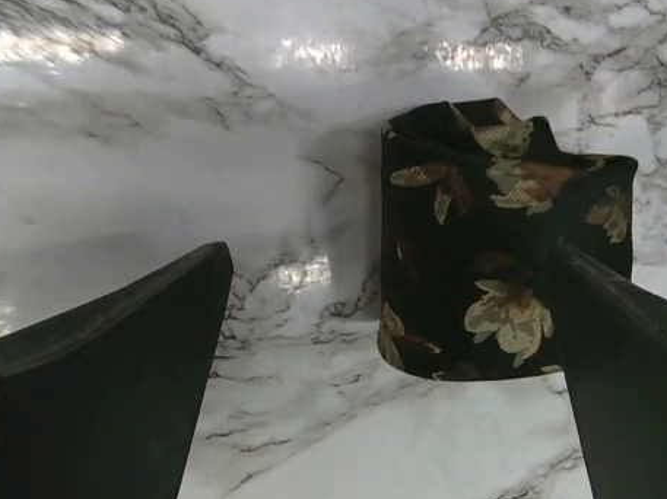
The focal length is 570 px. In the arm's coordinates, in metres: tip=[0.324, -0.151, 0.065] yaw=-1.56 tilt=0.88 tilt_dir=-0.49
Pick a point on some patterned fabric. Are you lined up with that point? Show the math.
Patterned fabric: at (483, 193)
Spot straight below the gripper: (310, 221)
Error right in the image ≈ 0.030 m
Error up in the image ≈ 0.015 m
Image right, in the arm's axes = (cos(yaw), sin(yaw)) = (cos(-1.56), sin(-1.56)) = (0.011, -1.000)
Image up, in the arm's axes = (-sin(yaw), cos(yaw)) = (1.000, 0.011)
Move = error right × image right + error up × image up = 0.030 × (0.011, -1.000) + 0.015 × (1.000, 0.011) = (0.015, -0.030) m
Goal = tip + move = (0.324, -0.151) + (0.015, -0.030) = (0.339, -0.181) m
Distance to move = √(0.015² + (-0.030)²) = 0.034 m
Lined up (within 0.02 m)? 0.034 ≥ 0.02, so no
